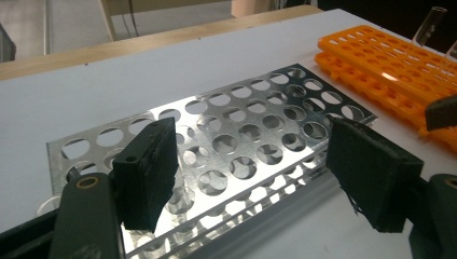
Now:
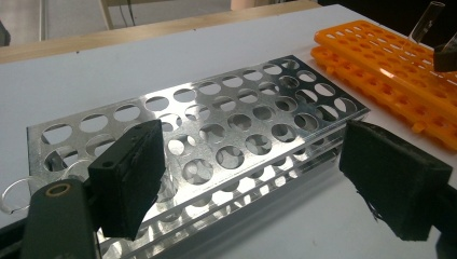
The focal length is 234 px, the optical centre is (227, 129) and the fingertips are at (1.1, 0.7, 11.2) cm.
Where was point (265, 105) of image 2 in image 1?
[274, 114]
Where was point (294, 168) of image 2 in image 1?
[304, 176]
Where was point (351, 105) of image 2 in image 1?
[358, 112]
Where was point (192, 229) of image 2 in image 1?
[205, 239]
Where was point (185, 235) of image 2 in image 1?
[199, 245]
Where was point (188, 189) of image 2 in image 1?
[203, 200]
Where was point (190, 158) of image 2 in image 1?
[204, 169]
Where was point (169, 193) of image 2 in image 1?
[184, 204]
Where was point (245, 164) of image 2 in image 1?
[257, 174]
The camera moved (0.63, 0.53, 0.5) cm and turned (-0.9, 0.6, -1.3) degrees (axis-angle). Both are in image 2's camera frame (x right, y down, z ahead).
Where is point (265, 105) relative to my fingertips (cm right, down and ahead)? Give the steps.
In image 1: (274, 114)
Lens distortion: small
Without the rotation = (274, 114) rotated by (0.9, -0.6, 1.3) degrees = (272, 111)
Shift in x = 272 − 265 = 7 px, too small to triangulate
Estimated depth ≈ 18.8 cm
Right of the camera = (x − centre x) × depth ÷ focal length = (265 − 227) × 18.8 ÷ 234 = 3.1 cm
Down from the camera = (y − centre y) × depth ÷ focal length = (105 − 129) × 18.8 ÷ 234 = -1.9 cm
From the fingertips = (right, down, depth) − fingertips = (3.1, -1.9, 18.8) − (1.1, 0.7, 11.2) = (2.0, -2.6, 7.6) cm
Would the fingertips close on that exact spot? no
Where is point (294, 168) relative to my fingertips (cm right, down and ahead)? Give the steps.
In image 1: (304, 176)
Lens distortion: small
Without the rotation = (304, 176) rotated by (0.9, -0.6, 1.3) degrees = (300, 174)
Shift in x = 300 − 294 = 6 px, too small to triangulate
Estimated depth ≈ 19.1 cm
Right of the camera = (x − centre x) × depth ÷ focal length = (294 − 227) × 19.1 ÷ 234 = 5.5 cm
Down from the camera = (y − centre y) × depth ÷ focal length = (168 − 129) × 19.1 ÷ 234 = 3.2 cm
From the fingertips = (right, down, depth) − fingertips = (5.5, 3.2, 19.1) − (1.1, 0.7, 11.2) = (4.4, 2.5, 7.9) cm
Would the fingertips close on that exact spot? no
